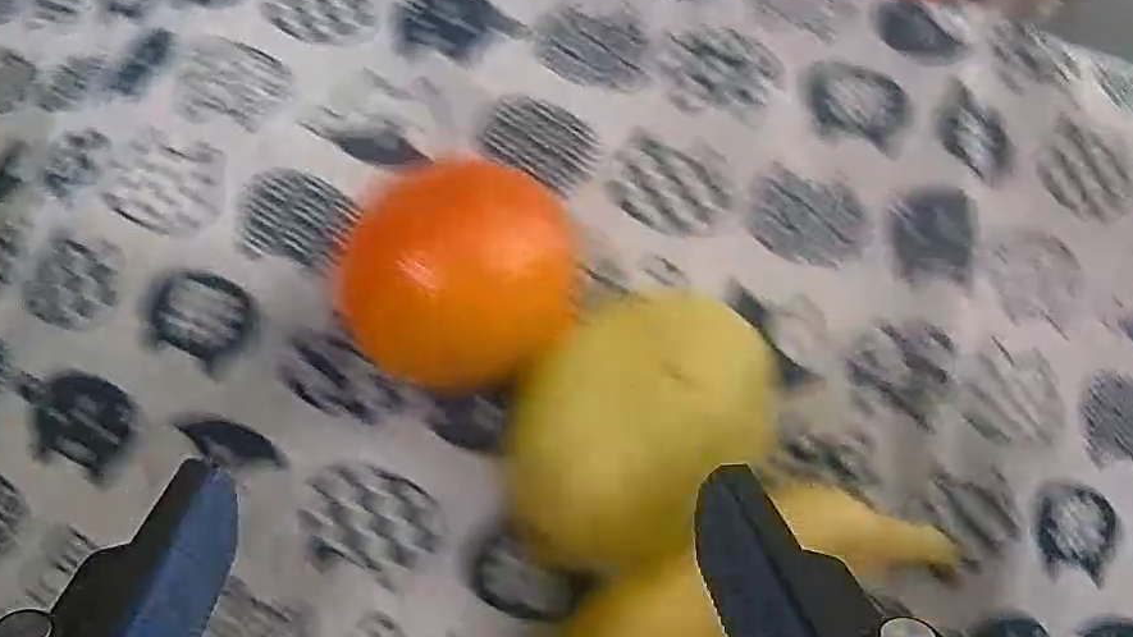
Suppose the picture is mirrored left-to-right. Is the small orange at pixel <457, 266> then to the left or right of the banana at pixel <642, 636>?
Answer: Right.
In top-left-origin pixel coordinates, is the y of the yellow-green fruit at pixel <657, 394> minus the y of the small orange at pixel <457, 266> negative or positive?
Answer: Positive.
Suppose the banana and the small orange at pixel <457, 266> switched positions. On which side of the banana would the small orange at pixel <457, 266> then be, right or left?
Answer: Right.
